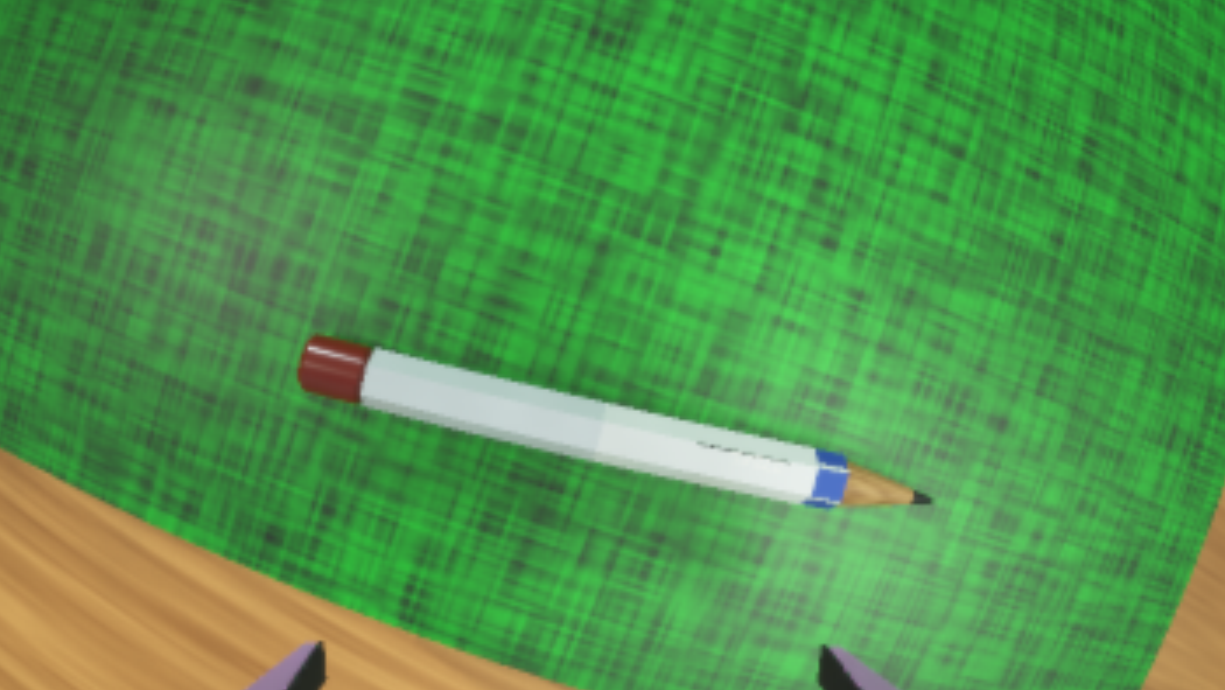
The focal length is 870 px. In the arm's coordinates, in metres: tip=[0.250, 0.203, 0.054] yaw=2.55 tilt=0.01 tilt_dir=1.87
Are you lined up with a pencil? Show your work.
Pencil: at (593, 429)
Where the gripper would land: (569, 607)
Error right in the picture ≈ 0.003 m
Error up in the picture ≈ 0.037 m
Picture right, in the arm's axes = (cos(yaw), sin(yaw)) = (cos(2.55), sin(2.55)) = (-0.830, 0.558)
Picture up, in the arm's axes = (-sin(yaw), cos(yaw)) = (-0.558, -0.830)
Move = error right × picture right + error up × picture up = 0.003 × (-0.830, 0.558) + 0.037 × (-0.558, -0.830) = (-0.023, -0.029) m
New position = tip + move = (0.250, 0.203) + (-0.023, -0.029) = (0.227, 0.174) m
Distance to move = √((-0.023)² + (-0.029)²) = 0.037 m
Lined up (within 0.02 m)? 0.037 ≥ 0.02, so no
